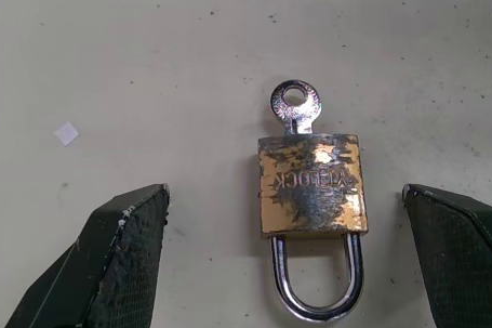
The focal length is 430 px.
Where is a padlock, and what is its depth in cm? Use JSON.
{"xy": [313, 185], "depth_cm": 9.5}
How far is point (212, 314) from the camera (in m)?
0.097
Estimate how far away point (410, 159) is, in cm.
10.7
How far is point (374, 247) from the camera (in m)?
0.101
